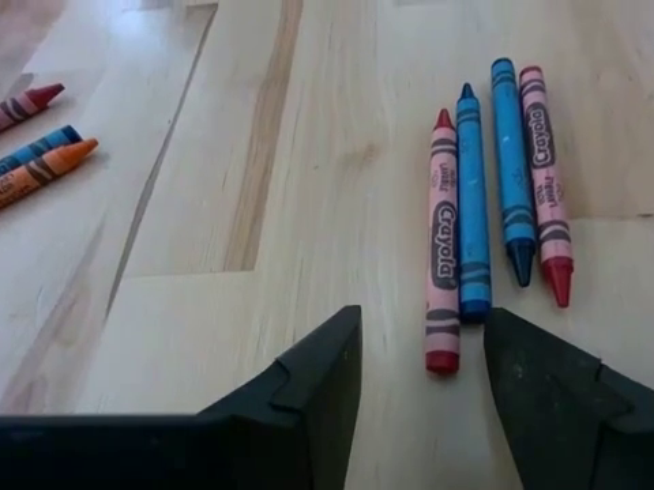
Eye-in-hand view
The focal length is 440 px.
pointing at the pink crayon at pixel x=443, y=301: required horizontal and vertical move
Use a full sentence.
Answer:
The lateral and vertical move bringing the gripper in line with the pink crayon at pixel x=443, y=301 is 5 millimetres right and 3 millimetres up.
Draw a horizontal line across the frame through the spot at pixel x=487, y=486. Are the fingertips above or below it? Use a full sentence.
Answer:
The fingertips appear above the spot at pixel x=487, y=486 in the frame.
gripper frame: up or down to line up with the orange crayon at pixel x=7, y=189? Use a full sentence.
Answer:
For pointing at the orange crayon at pixel x=7, y=189, the required vertical shift in the gripper frame is up.
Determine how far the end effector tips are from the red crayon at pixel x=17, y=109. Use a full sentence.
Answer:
Measured from the fingertips, the red crayon at pixel x=17, y=109 is 193 millimetres away.
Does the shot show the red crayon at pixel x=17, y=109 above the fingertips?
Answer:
Yes.
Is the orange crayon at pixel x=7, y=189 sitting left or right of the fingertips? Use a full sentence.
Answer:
The orange crayon at pixel x=7, y=189 is positioned to the gripper's left.
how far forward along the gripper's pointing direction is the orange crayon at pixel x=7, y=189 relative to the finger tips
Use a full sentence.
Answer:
To be level with the orange crayon at pixel x=7, y=189, the gripper must still advance 57 millimetres.
